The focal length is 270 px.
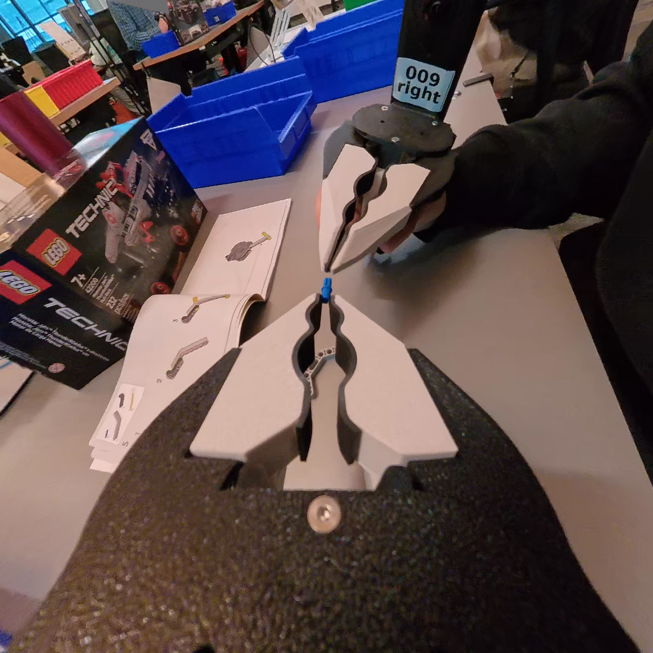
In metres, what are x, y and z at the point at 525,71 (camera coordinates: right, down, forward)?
(0.583, -0.746, 0.801)

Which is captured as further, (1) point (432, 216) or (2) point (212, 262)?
(2) point (212, 262)

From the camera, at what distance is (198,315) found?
0.904 ft

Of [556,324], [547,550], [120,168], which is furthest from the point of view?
[120,168]

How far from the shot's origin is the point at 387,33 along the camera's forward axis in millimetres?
524

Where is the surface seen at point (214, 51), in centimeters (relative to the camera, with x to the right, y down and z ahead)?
(-104.7, -257.6, 256.6)

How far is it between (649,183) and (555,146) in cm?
10.0

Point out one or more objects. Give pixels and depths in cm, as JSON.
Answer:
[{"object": "table", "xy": [459, 335], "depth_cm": 22.6}]

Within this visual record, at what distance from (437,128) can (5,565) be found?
47.3 cm

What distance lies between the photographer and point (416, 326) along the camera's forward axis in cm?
24.1

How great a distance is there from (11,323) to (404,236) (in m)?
0.348

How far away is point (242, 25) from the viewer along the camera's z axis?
3000 mm

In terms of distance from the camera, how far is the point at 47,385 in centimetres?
32.4

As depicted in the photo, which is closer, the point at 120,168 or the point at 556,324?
the point at 556,324

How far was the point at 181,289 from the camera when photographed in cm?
36.3

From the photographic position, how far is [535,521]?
0.053 metres

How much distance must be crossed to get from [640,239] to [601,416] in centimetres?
11.7

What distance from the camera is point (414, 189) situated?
0.571ft
